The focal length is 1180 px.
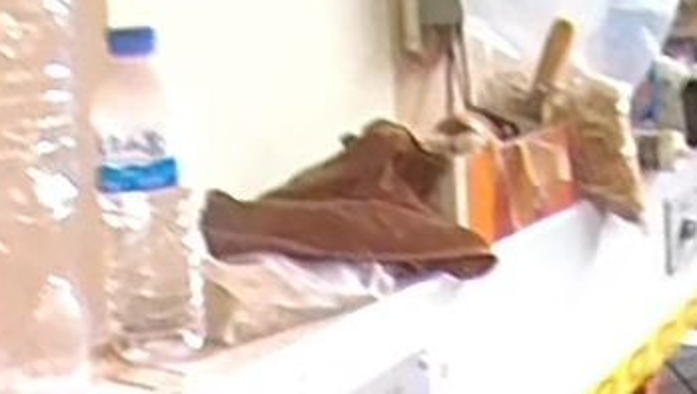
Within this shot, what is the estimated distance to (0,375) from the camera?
0.71 meters

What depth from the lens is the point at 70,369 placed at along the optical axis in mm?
705

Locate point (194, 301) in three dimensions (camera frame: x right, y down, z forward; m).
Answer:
(-0.103, 0.070, 0.791)

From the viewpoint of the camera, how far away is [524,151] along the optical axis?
109.5cm

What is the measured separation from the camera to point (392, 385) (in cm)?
89.1

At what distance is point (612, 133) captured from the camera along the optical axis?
1258 mm

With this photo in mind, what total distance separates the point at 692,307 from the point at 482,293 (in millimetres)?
376

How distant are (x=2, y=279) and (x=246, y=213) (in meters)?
0.28

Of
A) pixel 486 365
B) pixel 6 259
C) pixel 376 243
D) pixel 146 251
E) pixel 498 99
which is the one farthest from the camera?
pixel 486 365

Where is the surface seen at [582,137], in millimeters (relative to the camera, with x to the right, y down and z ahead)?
(245, -63, 1237)

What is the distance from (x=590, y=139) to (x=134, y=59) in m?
0.63

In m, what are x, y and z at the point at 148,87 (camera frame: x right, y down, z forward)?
(-0.128, -0.070, 0.749)

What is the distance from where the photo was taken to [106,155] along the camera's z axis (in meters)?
0.75

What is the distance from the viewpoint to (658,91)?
4.967 feet

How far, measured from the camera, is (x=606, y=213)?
127.2cm

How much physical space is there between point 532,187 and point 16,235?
58.4 cm

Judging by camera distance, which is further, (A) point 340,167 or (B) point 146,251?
(A) point 340,167

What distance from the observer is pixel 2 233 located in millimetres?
635

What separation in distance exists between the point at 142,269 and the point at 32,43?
0.18m

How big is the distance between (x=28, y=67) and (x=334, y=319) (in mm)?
293

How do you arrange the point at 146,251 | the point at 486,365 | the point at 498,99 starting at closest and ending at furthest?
the point at 146,251 < the point at 498,99 < the point at 486,365

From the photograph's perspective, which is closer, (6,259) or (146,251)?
(6,259)
